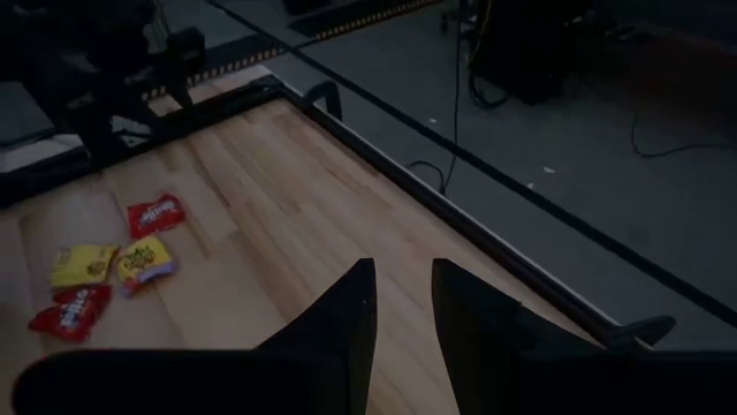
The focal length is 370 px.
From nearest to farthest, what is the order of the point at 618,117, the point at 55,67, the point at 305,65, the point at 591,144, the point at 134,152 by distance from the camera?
the point at 55,67 → the point at 134,152 → the point at 591,144 → the point at 618,117 → the point at 305,65

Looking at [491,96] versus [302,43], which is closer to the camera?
[491,96]

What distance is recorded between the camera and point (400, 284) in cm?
50.7

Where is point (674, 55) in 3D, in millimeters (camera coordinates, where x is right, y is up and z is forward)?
(1973, 1001, 2421)

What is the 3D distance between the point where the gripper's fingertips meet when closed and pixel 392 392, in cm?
35.3

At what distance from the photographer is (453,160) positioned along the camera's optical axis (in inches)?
78.91

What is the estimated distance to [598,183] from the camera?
72.72 inches

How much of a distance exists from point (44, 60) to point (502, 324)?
1.844 ft

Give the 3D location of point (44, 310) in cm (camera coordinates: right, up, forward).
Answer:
(-40.8, -12.6, 46.3)

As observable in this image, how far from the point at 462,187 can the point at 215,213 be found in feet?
4.736

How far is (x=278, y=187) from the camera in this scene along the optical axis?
0.646 metres

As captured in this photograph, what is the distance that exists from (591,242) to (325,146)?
138.6 cm

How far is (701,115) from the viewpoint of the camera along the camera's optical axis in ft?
7.208

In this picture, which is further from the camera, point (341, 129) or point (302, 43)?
point (302, 43)

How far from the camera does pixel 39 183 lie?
0.648 meters

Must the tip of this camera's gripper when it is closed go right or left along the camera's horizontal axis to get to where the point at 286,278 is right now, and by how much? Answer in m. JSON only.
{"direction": "left", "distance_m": 0.128}

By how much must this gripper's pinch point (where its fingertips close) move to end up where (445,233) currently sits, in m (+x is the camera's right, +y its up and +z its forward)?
(0.100, -0.018, 0.457)

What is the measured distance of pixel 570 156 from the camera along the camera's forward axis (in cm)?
199.9

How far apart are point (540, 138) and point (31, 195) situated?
2.164 meters

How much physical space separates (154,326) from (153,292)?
55 mm

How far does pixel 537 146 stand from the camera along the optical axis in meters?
2.056

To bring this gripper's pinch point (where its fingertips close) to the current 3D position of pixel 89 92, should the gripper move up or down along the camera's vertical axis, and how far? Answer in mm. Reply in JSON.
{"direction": "up", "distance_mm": 148}

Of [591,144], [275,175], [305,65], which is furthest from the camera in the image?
[305,65]

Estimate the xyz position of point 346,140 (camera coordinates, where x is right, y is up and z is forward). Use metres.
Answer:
(-0.049, 0.133, 0.722)

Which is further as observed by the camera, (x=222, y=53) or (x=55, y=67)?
(x=222, y=53)

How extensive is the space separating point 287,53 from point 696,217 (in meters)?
2.851

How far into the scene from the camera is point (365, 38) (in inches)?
124.84
